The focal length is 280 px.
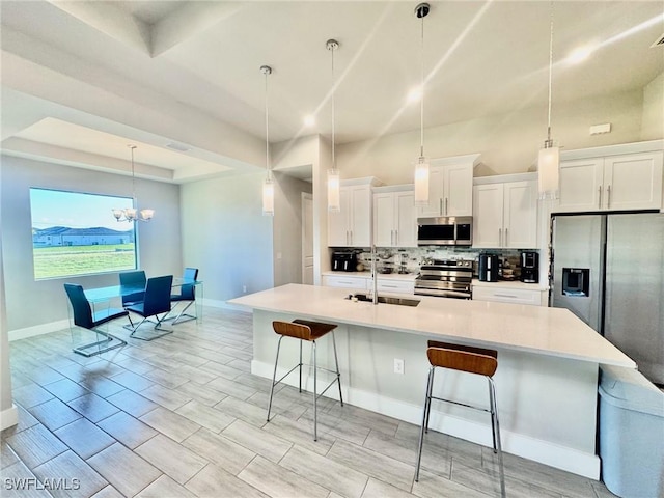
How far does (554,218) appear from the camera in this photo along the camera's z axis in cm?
305

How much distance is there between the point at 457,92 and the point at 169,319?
18.4 feet

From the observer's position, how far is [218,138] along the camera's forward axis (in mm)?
3895

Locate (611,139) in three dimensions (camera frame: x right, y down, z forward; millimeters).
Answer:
(3275, -1282, 3295)

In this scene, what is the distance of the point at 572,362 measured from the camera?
5.71 ft

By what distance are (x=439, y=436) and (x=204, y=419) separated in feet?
6.09

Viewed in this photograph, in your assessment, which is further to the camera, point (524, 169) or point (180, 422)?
point (524, 169)

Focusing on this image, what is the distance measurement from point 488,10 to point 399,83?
3.42ft

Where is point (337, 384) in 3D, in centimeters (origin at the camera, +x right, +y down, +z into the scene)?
(5, 125, 259)

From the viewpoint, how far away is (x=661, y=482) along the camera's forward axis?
1.48 m

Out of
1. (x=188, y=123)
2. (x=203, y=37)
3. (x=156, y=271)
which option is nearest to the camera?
(x=203, y=37)

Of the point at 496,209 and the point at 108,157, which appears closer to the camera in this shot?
the point at 496,209

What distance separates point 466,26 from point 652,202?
8.44ft

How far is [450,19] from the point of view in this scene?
2.08 metres

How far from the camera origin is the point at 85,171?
4.93 meters

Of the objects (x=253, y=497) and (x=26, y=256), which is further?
(x=26, y=256)

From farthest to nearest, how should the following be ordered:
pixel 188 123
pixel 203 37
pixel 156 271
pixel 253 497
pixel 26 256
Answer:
1. pixel 156 271
2. pixel 26 256
3. pixel 188 123
4. pixel 203 37
5. pixel 253 497

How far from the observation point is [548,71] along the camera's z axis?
2748 mm

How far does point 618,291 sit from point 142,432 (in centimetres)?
441

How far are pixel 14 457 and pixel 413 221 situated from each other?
442 cm

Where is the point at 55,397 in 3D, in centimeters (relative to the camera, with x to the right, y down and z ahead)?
(-257, 138, 261)

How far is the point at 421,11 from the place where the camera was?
2.00 metres

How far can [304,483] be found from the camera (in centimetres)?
170
